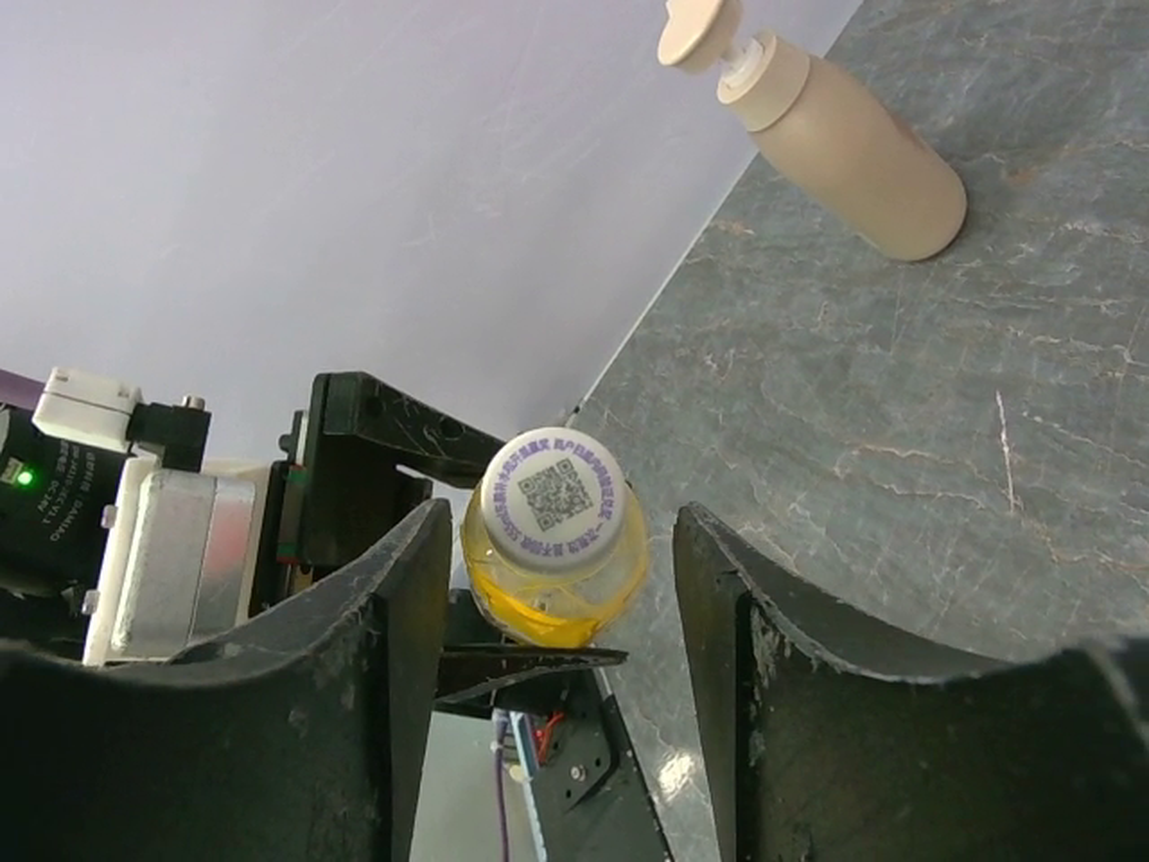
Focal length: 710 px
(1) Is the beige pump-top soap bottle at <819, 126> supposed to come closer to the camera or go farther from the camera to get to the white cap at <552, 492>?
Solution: Closer.
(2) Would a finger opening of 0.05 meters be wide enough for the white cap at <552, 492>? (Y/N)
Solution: Y.
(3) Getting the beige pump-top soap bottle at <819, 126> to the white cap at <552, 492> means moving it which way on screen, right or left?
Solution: Left.
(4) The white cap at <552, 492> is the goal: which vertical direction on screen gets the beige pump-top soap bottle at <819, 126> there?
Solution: Down.
